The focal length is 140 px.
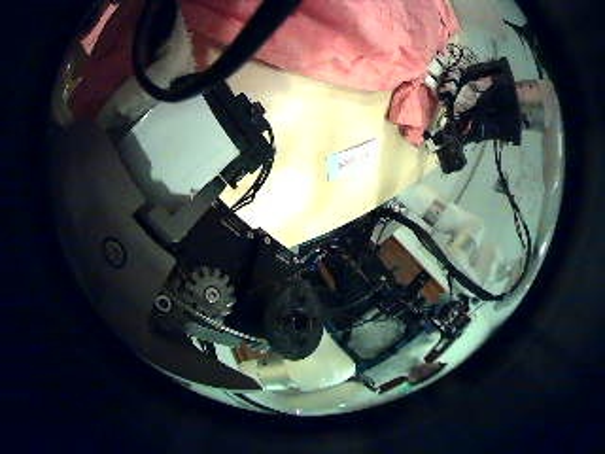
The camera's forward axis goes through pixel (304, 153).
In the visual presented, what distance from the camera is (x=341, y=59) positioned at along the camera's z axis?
4.64 inches

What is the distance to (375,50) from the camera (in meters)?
0.119

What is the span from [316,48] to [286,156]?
0.348ft

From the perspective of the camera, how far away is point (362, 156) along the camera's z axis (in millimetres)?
196

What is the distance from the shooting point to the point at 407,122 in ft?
0.614

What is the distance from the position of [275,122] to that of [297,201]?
0.109 metres

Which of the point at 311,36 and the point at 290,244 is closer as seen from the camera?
the point at 311,36

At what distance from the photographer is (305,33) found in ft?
0.309

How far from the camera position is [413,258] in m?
0.995

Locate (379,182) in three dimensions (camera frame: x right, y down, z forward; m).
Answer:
(0.141, 0.056, 0.251)

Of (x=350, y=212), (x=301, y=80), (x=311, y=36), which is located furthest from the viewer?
(x=350, y=212)

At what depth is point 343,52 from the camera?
0.376ft

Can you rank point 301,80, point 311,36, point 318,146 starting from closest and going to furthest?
1. point 311,36
2. point 301,80
3. point 318,146

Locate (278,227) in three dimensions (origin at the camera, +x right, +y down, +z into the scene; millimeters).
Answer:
(-38, 109, 192)

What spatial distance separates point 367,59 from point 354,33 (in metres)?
0.033

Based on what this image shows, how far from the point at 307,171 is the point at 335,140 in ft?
0.160

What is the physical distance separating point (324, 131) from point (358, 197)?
0.154m

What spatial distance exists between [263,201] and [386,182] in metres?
0.240

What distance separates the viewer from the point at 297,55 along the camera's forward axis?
104 mm

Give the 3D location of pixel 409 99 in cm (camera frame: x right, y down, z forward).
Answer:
(15.2, -7.9, 17.1)

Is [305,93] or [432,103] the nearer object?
[305,93]

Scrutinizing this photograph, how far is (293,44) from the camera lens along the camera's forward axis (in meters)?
0.097

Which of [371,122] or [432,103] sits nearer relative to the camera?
[371,122]
